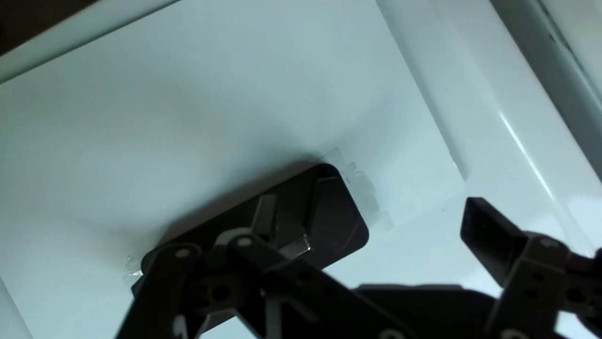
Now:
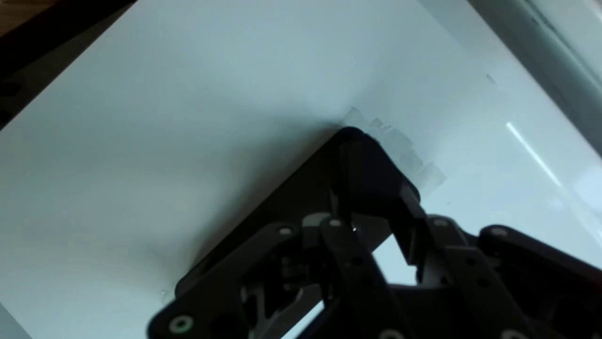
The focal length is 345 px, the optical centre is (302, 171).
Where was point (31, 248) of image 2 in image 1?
out of view
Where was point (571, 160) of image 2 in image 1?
[570, 182]
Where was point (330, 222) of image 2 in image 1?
on the gripper
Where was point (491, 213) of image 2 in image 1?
hidden
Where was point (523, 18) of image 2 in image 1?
[540, 33]
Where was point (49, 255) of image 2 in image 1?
out of view
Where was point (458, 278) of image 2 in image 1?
on the gripper
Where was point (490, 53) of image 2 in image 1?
[507, 60]
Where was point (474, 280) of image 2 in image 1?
on the gripper
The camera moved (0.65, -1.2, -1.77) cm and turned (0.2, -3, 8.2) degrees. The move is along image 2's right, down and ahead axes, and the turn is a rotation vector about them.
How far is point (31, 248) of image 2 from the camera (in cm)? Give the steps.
Same point in image 1: out of view, so can't triangulate
Depth ≈ 22.7 cm
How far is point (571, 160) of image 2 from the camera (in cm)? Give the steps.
Same point in image 1: (570, 182)
Lens distortion: small
Corrected for the turn = (570, 182) rotated by (-0.2, 3, -8.2) degrees = (599, 142)
Disparity in x = 599 - 571 = 28 px
Pixels from centre = 599 - 302 = 297 px
Depth = (focal length × move right - pixels from centre × move ahead) / disparity = (345 × 0.65 - 297 × (-1.77)) / 28 = (224.25 - (-525.69)) / 28 = 749.94 / 28 = 26.8 cm
